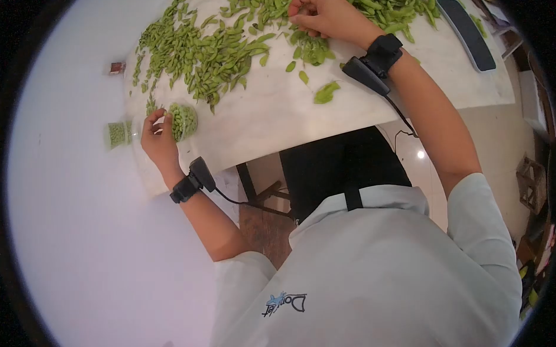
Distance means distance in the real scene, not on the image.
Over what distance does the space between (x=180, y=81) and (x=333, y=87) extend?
0.378 m

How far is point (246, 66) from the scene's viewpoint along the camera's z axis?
0.981 feet

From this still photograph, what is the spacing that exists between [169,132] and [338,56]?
12.95 inches

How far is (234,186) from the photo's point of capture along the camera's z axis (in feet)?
3.705

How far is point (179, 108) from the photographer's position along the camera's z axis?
0.350 metres

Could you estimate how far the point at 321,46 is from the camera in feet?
0.778

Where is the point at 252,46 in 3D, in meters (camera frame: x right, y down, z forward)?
(-0.051, -0.242, 0.281)

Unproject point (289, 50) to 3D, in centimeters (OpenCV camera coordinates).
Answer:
(1.7, -21.4, 26.3)

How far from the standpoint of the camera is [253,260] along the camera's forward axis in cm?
29.0

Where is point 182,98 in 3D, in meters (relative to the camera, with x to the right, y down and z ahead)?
(-0.245, -0.193, 0.389)

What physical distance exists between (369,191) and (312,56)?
0.899ft

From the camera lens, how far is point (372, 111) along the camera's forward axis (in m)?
0.244

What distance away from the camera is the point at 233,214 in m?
1.096

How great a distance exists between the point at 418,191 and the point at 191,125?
1.697ft

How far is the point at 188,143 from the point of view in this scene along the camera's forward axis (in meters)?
0.428

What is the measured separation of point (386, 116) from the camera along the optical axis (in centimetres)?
23.7
